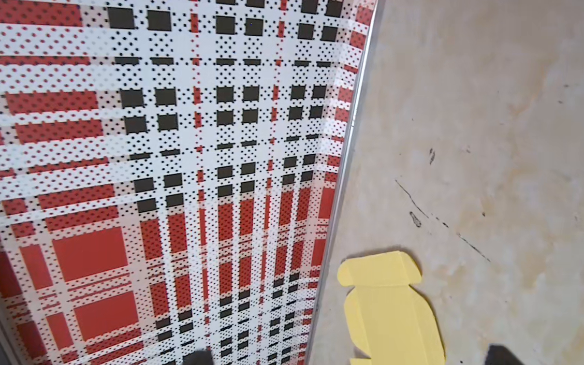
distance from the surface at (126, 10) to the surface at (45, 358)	46cm
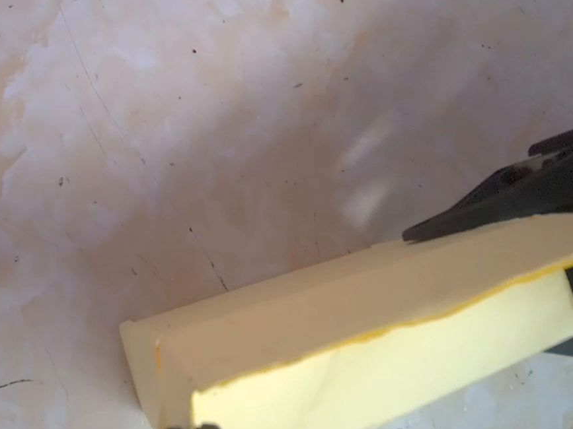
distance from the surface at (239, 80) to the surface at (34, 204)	13cm
